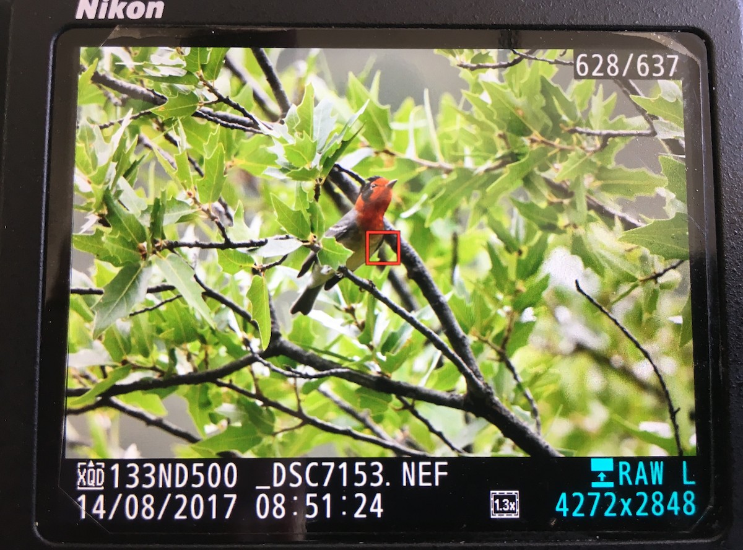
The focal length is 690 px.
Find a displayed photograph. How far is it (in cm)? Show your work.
Position in the image: (374, 256)
Opposite edges: (75, 246), (686, 264)
Size in pixels = sqrt((686 - 75)^2 + (264 - 246)^2) = 611 px
True size ≈ 6.4 cm
Depth = focal length * true size / size in pixels = 690 * 6.4 / 611 = 7.2 cm
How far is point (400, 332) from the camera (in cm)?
7.3
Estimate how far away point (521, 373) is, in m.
0.073
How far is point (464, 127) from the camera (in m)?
0.074
